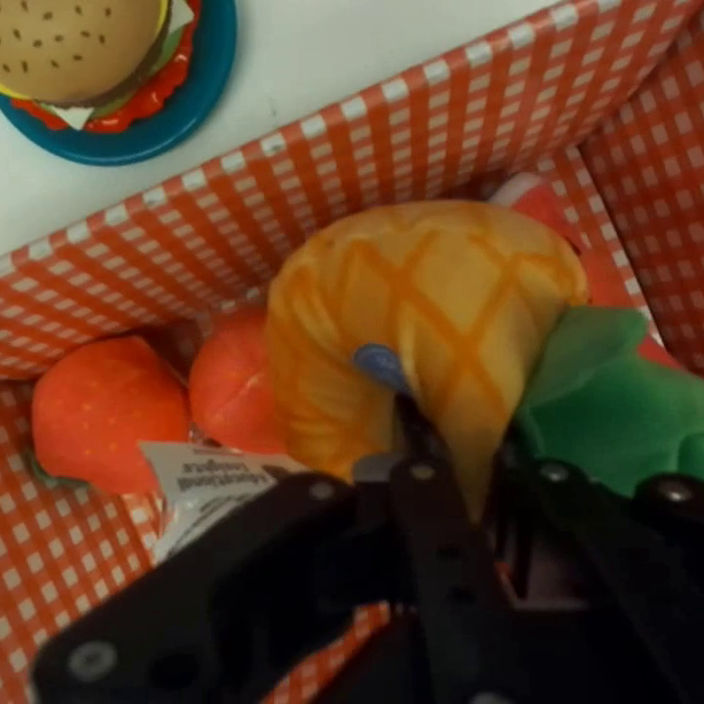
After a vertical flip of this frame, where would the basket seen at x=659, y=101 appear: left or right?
right
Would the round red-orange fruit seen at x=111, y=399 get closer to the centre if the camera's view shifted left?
yes
